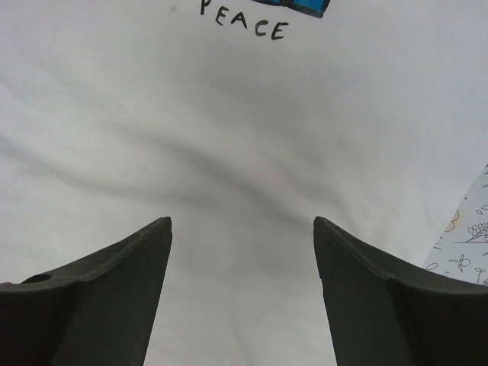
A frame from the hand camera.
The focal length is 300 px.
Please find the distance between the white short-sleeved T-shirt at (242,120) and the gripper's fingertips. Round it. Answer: 6 centimeters from the fingertips.
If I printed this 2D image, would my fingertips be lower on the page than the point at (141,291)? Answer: No.
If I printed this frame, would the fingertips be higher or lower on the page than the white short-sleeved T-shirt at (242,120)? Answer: In the frame, the fingertips appear lower than the white short-sleeved T-shirt at (242,120).
